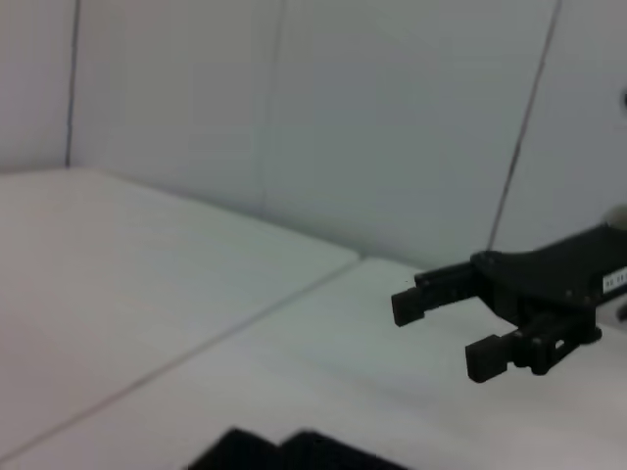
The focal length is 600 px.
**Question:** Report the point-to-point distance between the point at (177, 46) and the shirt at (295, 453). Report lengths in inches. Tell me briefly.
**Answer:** My estimate is 29.7 inches.

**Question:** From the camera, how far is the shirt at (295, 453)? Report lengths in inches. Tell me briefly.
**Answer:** About 16.1 inches from the camera.

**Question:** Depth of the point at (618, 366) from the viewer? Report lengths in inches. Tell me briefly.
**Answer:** About 27.1 inches.

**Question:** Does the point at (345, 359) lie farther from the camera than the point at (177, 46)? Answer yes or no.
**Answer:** no

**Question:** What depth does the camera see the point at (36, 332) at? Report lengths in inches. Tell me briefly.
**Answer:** The depth is 21.1 inches.

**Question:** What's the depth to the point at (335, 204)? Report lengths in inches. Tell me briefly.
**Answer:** Somewhere near 36.0 inches.

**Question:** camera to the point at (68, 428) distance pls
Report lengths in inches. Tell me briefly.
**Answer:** Close to 16.5 inches.

